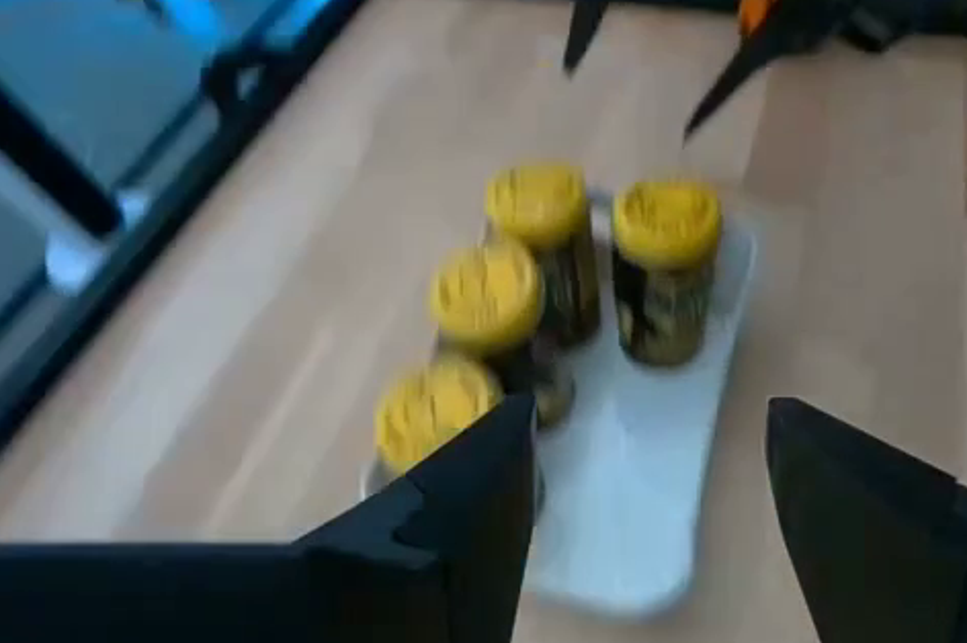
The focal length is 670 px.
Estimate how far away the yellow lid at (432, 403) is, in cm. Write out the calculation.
Physical size ≈ 5.0 cm
Endpoints: (374, 446), (482, 368)
Apparent size = sqrt((482 - 374)^2 + (446 - 368)^2) = 133 px
Distance = focal length * physical size / apparent size = 670 * 5.0 / 133 = 25.2 cm
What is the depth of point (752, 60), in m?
0.284
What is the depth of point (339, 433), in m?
0.378
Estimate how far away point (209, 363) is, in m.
0.415
